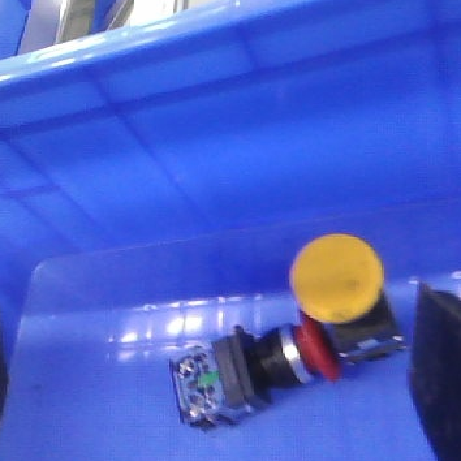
Tell me if the yellow button would slide into a 2 cm opening without touching the sides. Yes or no?
Answer:
no
How far would I have to move to get from the yellow button near (335, 271) to the blue crate near (121, 186) in a straight line, in centimetres?
Answer:
~13.0 cm
